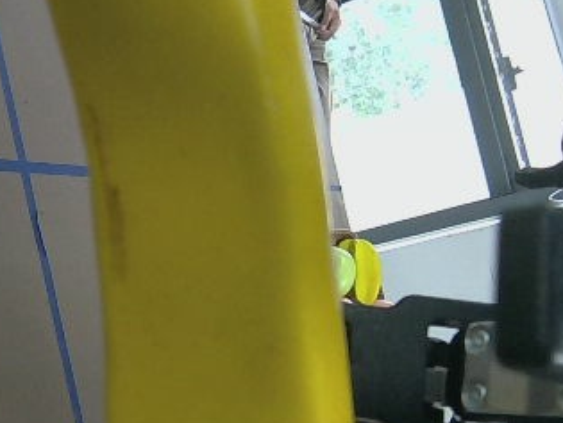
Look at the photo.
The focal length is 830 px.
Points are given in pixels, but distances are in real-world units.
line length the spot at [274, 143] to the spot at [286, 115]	0.5cm
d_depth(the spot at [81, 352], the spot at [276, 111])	54.5cm
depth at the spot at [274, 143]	12.0cm
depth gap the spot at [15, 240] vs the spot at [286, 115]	50.5cm
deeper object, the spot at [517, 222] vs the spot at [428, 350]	The spot at [428, 350]
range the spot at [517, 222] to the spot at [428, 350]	8.6cm
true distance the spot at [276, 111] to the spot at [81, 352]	58.3cm
